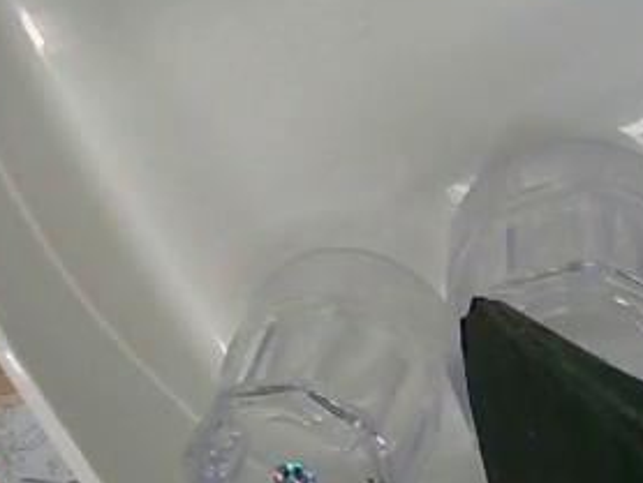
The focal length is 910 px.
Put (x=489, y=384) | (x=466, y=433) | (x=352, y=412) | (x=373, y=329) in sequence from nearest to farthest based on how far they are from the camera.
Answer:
(x=489, y=384) < (x=352, y=412) < (x=373, y=329) < (x=466, y=433)

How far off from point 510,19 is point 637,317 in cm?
11.4

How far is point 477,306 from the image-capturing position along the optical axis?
149 millimetres

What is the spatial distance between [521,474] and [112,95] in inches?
9.84

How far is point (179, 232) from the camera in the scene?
13.72 inches

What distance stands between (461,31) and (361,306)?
96mm

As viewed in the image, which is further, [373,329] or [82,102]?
[82,102]

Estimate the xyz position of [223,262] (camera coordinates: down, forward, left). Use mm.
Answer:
(8, 349, 38)

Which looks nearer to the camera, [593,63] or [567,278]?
[567,278]

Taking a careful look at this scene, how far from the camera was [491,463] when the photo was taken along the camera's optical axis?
0.452ft

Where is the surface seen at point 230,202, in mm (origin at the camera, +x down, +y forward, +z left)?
(-15, 340, 35)

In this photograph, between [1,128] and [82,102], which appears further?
[82,102]

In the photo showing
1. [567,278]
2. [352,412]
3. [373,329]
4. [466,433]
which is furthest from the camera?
[466,433]

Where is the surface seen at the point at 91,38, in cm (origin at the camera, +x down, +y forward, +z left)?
(-7.5, 32.8, 8.5)

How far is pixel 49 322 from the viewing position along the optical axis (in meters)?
0.30

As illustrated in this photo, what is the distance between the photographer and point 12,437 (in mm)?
409

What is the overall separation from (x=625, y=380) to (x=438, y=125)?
209 mm

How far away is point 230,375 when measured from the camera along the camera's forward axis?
282 mm

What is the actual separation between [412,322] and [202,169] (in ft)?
0.32

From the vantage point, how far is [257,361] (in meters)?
0.28

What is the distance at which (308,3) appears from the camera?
30.7cm

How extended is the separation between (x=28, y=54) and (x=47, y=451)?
0.18 meters

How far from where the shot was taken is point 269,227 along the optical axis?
34.0 cm
